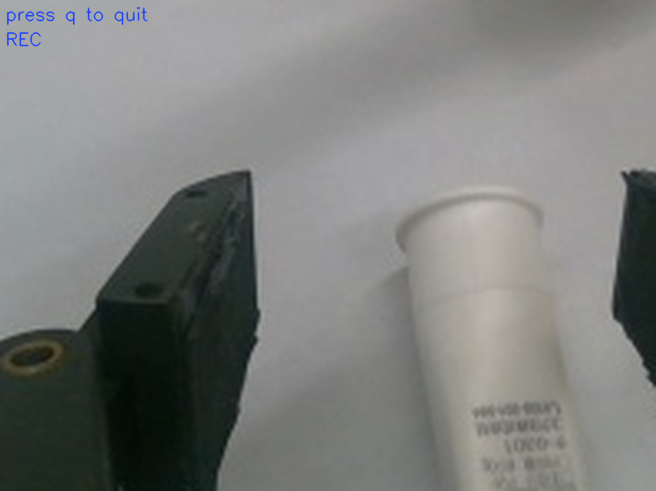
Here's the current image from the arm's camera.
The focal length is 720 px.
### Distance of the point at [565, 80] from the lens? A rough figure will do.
Estimated at 17 centimetres.

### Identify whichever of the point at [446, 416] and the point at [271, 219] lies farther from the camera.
The point at [271, 219] is further away.

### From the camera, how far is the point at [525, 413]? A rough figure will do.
It's 10 centimetres away.

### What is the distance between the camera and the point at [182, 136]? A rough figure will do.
Roughly 16 centimetres.

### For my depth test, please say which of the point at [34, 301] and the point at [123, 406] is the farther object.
The point at [34, 301].

